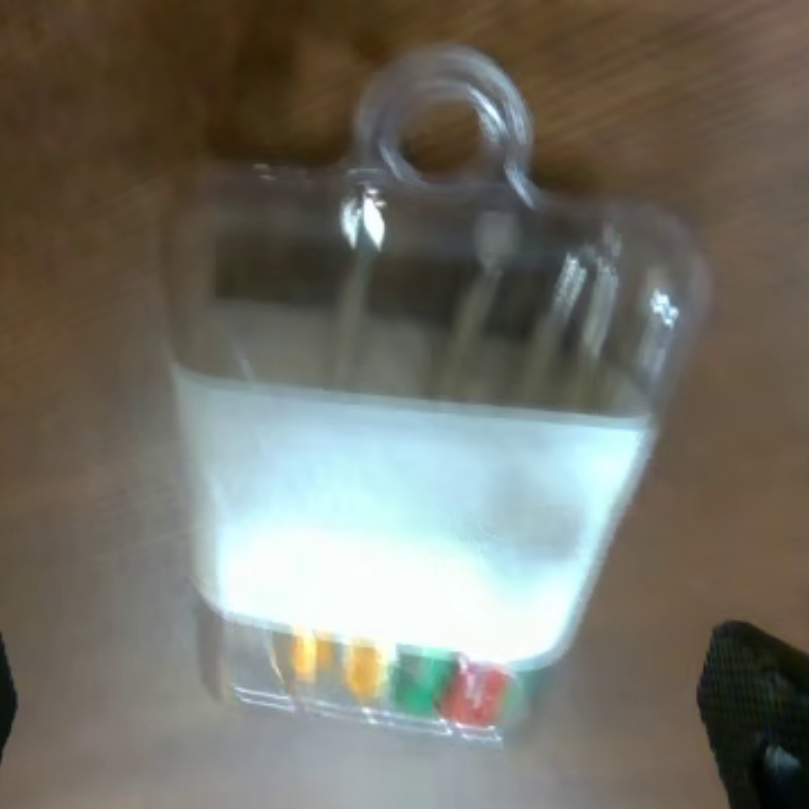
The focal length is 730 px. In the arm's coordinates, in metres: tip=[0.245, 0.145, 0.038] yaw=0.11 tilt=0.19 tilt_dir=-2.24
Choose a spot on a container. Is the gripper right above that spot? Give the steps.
Container: at (432, 324)
Going straight down, the gripper lands at: (375, 545)
Error right in the image ≈ 0.006 m
Error up in the image ≈ 0.025 m
Image right, in the arm's axes = (cos(yaw), sin(yaw)) = (cos(0.11), sin(0.11)) = (0.994, 0.110)
Image up, in the arm's axes = (-sin(yaw), cos(yaw)) = (-0.110, 0.994)
Move = error right × image right + error up × image up = 0.006 × (0.994, 0.110) + 0.025 × (-0.110, 0.994) = (0.003, 0.026) m
Goal = tip + move = (0.245, 0.145) + (0.003, 0.026) = (0.248, 0.171) m
Distance to move = √(0.003² + 0.026²) = 0.026 m
Lined up (within 0.02 m)? 0.026 ≥ 0.02, so no
